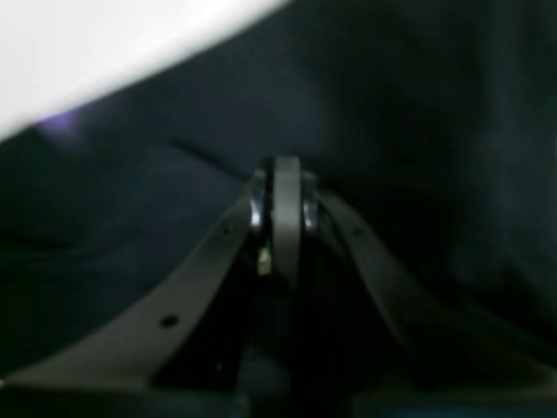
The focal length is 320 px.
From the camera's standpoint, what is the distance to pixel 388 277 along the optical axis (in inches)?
2.64

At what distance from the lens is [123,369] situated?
0.049 m

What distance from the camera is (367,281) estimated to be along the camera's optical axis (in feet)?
0.218

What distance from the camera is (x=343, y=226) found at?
0.084 metres

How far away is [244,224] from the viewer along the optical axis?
0.088m

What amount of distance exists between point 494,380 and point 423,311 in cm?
1.5

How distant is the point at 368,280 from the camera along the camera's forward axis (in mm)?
67

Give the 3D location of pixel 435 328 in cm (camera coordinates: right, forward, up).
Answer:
(2.8, 5.5, -2.1)

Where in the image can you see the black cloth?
(442, 145)

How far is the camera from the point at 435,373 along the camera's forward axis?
0.047 metres

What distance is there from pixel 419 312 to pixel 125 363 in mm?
51

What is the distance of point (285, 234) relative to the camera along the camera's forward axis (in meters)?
0.095

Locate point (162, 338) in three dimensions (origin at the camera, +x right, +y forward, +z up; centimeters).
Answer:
(-2.0, 5.5, -2.2)
